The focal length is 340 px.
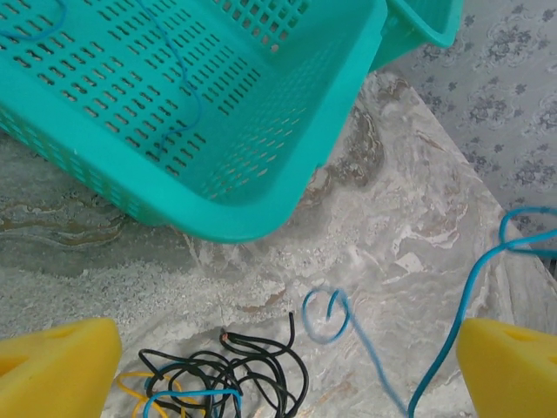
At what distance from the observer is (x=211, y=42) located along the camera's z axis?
29.1 centimetres

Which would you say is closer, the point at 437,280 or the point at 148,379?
the point at 148,379

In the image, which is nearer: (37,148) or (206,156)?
(37,148)

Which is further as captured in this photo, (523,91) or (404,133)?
(523,91)

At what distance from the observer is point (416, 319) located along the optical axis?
0.971 feet

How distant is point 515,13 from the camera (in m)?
0.425

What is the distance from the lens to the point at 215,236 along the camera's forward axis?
0.367ft

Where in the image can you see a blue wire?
(326, 314)

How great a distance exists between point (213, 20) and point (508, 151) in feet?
1.485

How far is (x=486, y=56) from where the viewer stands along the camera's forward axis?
46.4 cm

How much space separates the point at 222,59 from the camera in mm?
289

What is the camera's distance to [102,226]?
0.193 meters

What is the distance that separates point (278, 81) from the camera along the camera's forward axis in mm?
296

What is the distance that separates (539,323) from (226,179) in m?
0.424

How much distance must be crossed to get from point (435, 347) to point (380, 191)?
14.9 cm

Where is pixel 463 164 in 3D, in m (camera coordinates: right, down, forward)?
(0.242, -0.061, 0.454)

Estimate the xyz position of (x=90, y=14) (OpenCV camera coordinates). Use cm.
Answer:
(-13.6, -13.7, 23.8)

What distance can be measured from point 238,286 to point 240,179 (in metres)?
0.084
